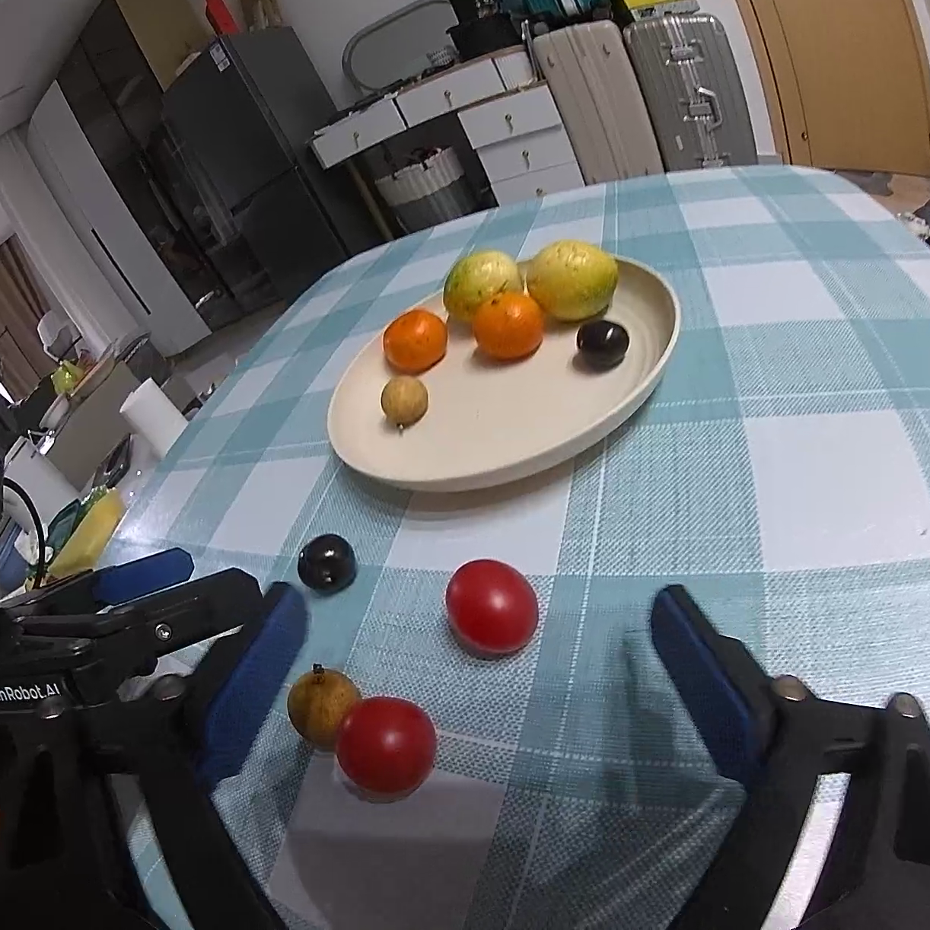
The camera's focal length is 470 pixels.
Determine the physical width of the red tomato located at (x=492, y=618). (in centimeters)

about 3.0 cm

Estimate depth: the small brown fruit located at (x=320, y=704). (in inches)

about 5.5 in

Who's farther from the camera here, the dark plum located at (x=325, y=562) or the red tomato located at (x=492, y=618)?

the dark plum

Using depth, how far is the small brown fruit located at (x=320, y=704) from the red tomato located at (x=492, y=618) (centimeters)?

about 6.8 cm

